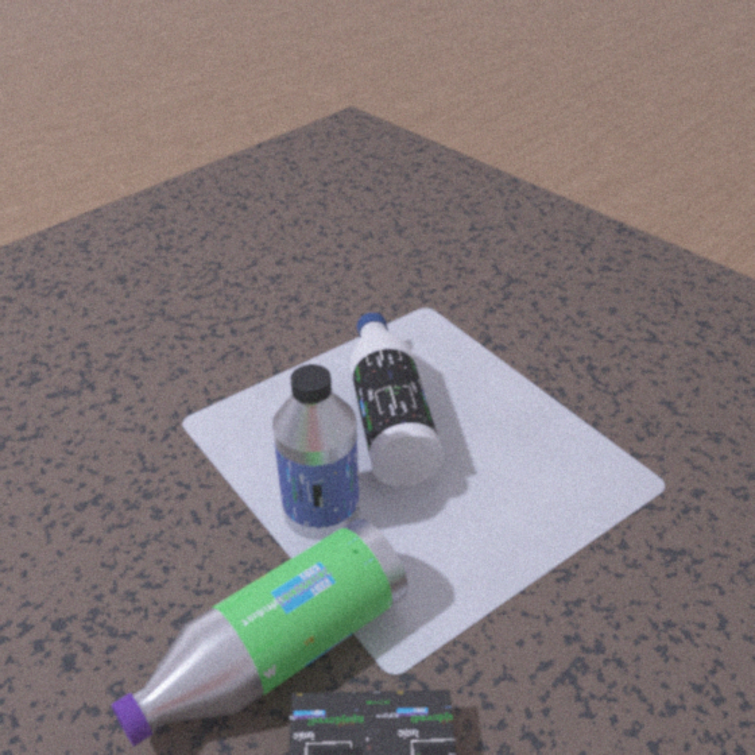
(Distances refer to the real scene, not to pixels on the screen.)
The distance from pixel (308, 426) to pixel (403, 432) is 0.11 m.
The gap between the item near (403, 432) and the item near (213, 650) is 0.07 m.
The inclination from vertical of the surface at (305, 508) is 0°.
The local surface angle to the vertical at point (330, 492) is 0°.
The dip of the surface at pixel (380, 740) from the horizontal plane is 0°.
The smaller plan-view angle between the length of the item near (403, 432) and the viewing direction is 9°.
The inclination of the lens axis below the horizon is 41°.
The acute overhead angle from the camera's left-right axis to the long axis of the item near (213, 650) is 38°.
